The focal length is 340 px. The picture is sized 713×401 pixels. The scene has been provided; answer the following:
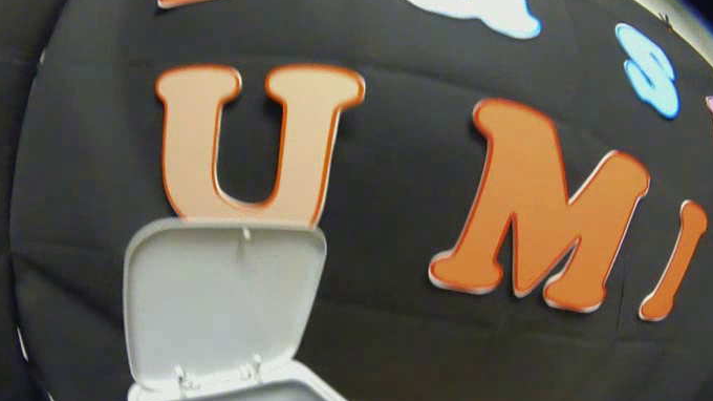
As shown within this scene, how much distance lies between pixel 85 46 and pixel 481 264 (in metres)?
0.786

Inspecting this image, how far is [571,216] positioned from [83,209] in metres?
0.801

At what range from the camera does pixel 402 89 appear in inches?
16.78

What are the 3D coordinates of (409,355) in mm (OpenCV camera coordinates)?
(98, 285, 500)

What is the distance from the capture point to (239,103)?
0.437 m

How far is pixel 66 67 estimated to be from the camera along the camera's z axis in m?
0.395

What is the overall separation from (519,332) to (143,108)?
745mm

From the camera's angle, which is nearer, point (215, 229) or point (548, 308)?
point (215, 229)

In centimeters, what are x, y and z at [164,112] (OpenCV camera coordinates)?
(-28.3, -16.8, 44.2)

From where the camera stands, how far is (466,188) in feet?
1.457

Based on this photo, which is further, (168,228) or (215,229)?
(215,229)

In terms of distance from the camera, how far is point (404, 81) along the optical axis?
42.4 centimetres

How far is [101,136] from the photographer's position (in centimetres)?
43.9

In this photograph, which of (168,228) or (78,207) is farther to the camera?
(78,207)

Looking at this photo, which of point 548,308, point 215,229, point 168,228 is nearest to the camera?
point 168,228

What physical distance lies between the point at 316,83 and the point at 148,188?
317 mm

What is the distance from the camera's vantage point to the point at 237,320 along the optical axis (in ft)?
0.956

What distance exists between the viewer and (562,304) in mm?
468

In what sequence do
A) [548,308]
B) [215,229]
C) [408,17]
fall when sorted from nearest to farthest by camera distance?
[215,229] → [408,17] → [548,308]

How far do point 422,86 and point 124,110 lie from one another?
1.495 feet

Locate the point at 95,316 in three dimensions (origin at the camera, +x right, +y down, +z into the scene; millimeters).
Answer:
(-514, 241, 479)

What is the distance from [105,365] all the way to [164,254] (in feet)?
1.911

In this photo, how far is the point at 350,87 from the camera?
1.383ft
